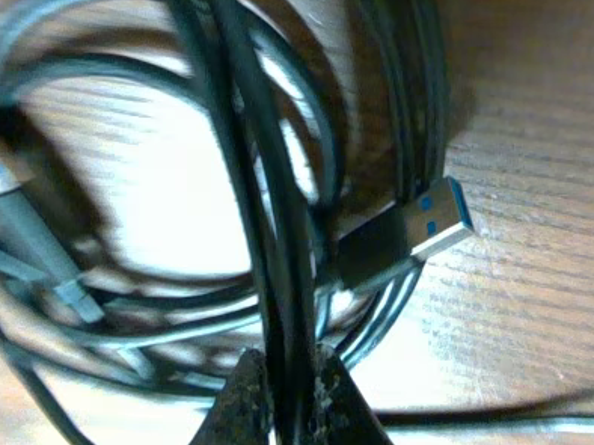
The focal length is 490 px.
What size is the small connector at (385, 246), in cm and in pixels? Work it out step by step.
Physical size ~ 3.1 cm
Opposite edges: (337, 273), (464, 202)
Size in pixels = sqrt((464 - 337)**2 + (273 - 202)**2) = 145 px
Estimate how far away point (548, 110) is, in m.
0.092
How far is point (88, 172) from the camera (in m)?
0.120
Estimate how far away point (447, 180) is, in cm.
9.3
